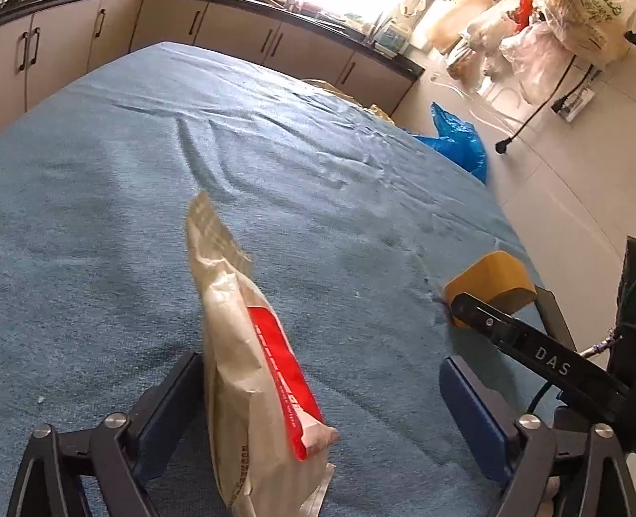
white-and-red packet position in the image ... (258, 388)
